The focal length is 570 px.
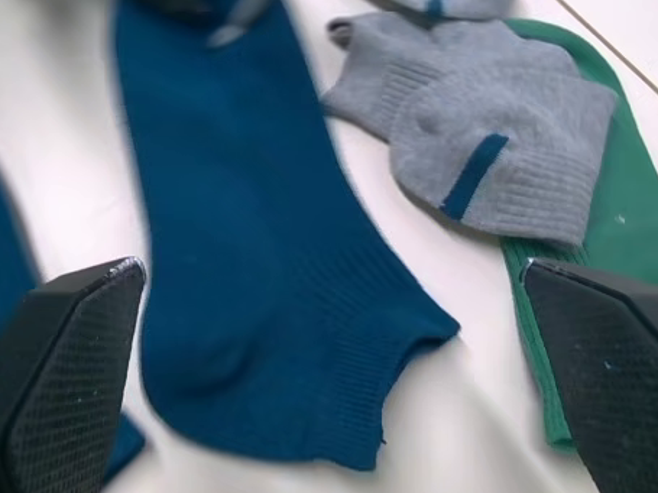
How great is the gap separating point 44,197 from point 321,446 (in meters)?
0.127

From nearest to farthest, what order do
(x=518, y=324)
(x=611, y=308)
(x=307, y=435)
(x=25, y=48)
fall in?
1. (x=611, y=308)
2. (x=307, y=435)
3. (x=518, y=324)
4. (x=25, y=48)

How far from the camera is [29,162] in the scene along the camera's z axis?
0.199 m

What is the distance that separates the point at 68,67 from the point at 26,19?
0.121 ft

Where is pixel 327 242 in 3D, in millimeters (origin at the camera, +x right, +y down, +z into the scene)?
(-1, -2, 200)

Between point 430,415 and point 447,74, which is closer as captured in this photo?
point 430,415

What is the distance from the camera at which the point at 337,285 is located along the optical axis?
19.3 cm

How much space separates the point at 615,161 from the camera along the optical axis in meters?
0.227

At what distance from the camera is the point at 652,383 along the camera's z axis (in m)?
0.071

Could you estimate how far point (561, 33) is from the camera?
0.259 metres

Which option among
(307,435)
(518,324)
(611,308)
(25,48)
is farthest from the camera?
(25,48)

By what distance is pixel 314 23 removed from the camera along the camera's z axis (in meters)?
0.257

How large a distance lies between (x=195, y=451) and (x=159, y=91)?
13.8 centimetres

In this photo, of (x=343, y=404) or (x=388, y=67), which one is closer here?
(x=343, y=404)

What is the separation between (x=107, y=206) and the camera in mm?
195

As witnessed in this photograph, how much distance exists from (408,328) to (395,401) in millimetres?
23

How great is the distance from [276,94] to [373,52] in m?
0.046

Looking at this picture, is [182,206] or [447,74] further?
[447,74]

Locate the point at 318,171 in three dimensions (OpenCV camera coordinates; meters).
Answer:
(-0.004, -0.029, 0.215)

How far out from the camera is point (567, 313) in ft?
0.300

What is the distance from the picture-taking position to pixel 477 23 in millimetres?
260

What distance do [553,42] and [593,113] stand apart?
50 mm

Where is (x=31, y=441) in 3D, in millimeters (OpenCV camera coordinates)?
(-33, 21, 60)
